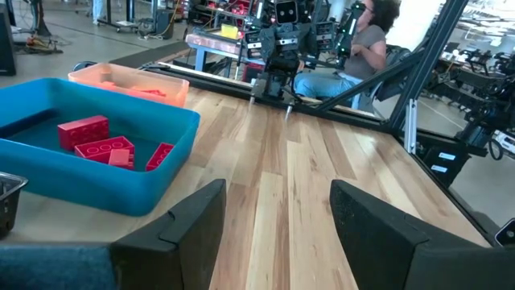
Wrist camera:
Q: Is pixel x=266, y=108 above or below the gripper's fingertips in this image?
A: above
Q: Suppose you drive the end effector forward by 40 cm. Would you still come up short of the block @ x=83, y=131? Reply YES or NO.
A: NO
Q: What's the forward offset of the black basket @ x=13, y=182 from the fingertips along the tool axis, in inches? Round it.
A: 4 in
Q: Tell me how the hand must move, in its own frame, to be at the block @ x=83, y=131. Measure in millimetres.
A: left: 263 mm, down: 50 mm, forward: 258 mm
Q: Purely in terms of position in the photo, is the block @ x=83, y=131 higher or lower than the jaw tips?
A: higher
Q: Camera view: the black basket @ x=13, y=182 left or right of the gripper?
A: left
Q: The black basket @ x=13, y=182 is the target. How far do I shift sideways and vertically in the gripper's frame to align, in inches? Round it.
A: left: 9 in, down: 2 in
